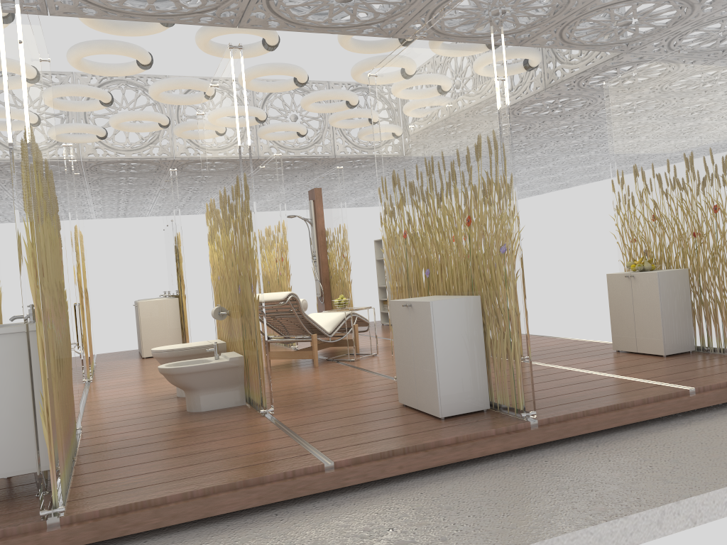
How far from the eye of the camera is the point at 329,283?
10.5m

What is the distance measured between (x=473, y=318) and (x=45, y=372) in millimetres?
2393

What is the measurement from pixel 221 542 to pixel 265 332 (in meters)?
1.85

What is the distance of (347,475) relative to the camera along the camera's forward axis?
3.14 metres

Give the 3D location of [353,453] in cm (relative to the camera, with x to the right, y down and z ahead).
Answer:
(-5, 95, 328)

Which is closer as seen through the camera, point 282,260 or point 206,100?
point 206,100

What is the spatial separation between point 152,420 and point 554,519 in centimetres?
301

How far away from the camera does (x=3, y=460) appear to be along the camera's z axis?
9.66 ft

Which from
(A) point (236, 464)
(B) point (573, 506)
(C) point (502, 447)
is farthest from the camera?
(C) point (502, 447)

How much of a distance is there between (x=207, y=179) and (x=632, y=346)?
412 centimetres

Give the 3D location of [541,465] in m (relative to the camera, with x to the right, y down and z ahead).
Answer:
(0.95, 1.03, 3.35)

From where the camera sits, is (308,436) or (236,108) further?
(236,108)

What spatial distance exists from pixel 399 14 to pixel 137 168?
20.2 ft

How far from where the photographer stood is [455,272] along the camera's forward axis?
13.9ft

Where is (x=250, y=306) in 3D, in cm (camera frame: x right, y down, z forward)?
(-80, 24, 443)

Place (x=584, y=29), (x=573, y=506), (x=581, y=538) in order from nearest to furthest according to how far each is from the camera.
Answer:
1. (x=581, y=538)
2. (x=573, y=506)
3. (x=584, y=29)

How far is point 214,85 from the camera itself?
5025 mm

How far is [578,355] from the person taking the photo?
19.2 feet

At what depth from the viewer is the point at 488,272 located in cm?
386

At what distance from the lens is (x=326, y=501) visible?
3.09 metres

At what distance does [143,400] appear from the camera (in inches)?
213

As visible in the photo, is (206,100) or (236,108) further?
(206,100)

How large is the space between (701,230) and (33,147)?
5007mm
